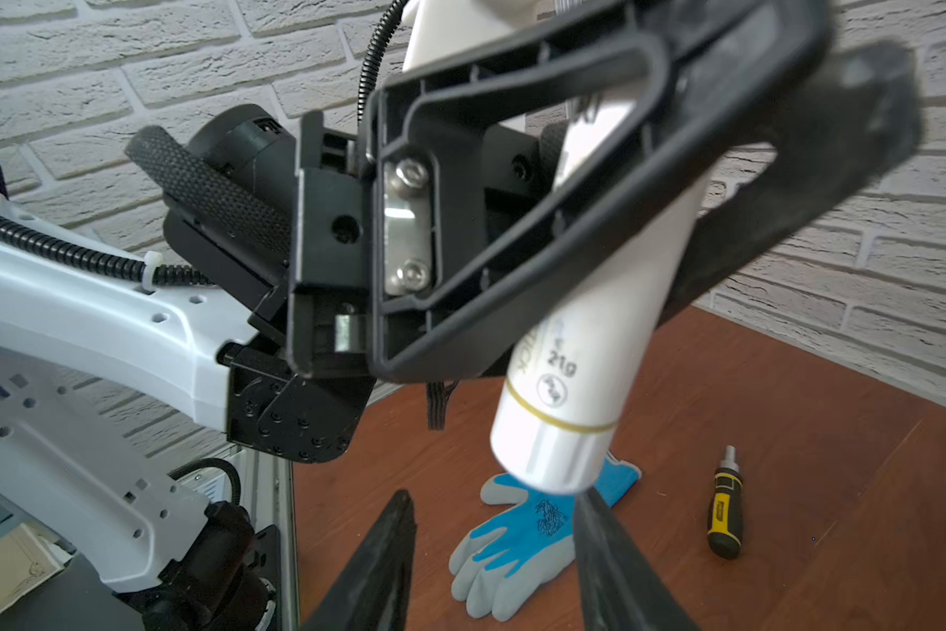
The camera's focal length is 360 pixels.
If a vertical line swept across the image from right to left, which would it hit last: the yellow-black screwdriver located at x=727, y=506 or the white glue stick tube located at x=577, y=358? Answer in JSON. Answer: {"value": "the white glue stick tube"}
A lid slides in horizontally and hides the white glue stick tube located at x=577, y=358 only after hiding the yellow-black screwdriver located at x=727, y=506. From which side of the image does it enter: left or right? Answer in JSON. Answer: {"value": "right"}
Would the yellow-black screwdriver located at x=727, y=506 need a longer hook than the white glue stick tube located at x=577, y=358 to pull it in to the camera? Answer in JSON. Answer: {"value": "yes"}
